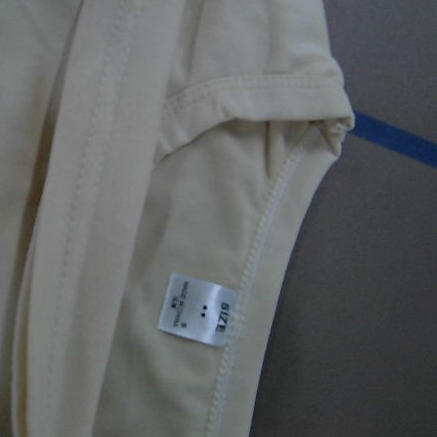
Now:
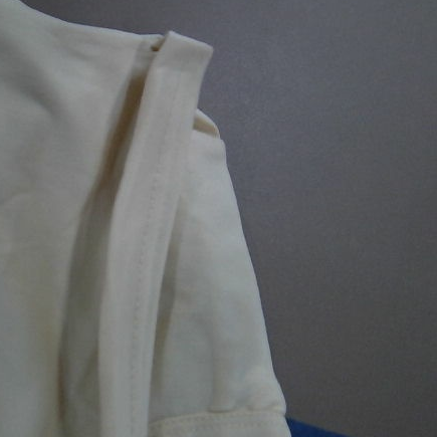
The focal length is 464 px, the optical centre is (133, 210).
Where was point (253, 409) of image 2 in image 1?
[310, 73]
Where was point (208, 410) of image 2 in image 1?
[264, 71]
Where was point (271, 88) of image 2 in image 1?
out of view
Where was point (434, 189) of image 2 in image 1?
out of view
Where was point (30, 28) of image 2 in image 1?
out of view
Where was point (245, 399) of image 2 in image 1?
[302, 64]
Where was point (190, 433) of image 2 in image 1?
[245, 91]
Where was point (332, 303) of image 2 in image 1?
[393, 2]
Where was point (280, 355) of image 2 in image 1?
[338, 43]
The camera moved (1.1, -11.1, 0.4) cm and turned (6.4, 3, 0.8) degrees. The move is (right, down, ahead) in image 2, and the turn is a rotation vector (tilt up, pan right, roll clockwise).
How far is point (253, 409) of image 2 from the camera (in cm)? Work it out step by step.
Match in image 1: (310, 73)
Lens distortion: small
Without the rotation = (310, 73) rotated by (-6.4, -3, -0.8) degrees = (277, 128)
Parallax in y = 128 - 409 = -281 px
Pixels from centre = 128 - 210 = -82 px
Depth = (focal length * move down - pixels from centre * move ahead) / parallax = (464 * (-11.1) - (-82) * 0.4) / (-281) = (-5150.4 - (-32.8)) / (-281) = -5117.6 / (-281) = 18.2 cm
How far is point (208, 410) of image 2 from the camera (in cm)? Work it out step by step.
Match in image 1: (264, 71)
Lens distortion: small
Without the rotation = (264, 71) rotated by (-6.4, -3, -0.8) degrees = (234, 126)
Parallax in y = 126 - 410 = -284 px
Pixels from centre = 126 - 210 = -84 px
Depth = (focal length * move down - pixels from centre * move ahead) / parallax = (464 * (-11.1) - (-84) * 0.4) / (-284) = (-5150.4 - (-33.6)) / (-284) = -5116.8 / (-284) = 18.0 cm
